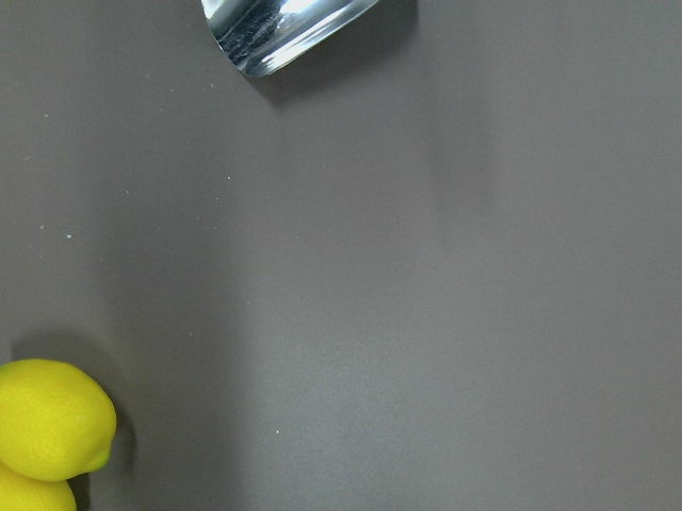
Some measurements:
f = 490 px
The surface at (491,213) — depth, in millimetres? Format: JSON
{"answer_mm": 336}
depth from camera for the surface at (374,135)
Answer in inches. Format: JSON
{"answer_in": 13.1}
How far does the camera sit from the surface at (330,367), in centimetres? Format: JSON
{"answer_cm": 34.5}
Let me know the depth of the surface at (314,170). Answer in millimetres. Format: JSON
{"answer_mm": 336}
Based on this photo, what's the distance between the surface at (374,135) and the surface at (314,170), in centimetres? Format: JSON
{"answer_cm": 4.7}
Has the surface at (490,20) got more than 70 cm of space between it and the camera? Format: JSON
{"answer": false}
